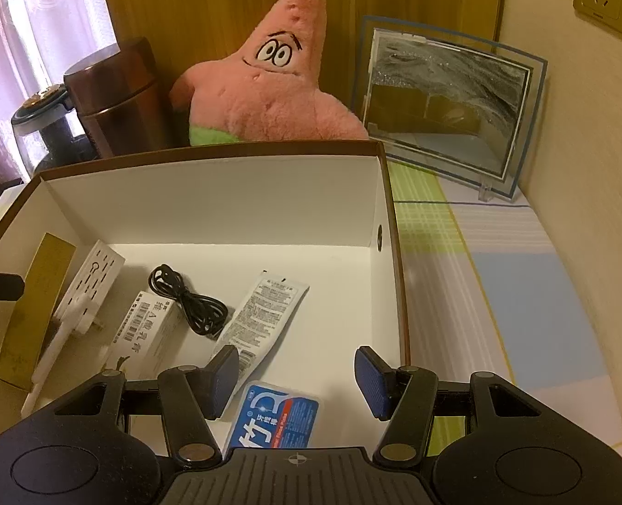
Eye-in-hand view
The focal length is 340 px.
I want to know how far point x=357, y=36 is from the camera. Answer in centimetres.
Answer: 36.5
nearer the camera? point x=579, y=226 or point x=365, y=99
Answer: point x=579, y=226
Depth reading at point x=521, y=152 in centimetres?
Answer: 32.9
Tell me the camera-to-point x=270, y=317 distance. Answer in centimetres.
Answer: 27.6
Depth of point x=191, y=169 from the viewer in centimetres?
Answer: 26.7
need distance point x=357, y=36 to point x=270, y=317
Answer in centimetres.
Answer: 34.5
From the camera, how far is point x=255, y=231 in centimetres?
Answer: 32.2
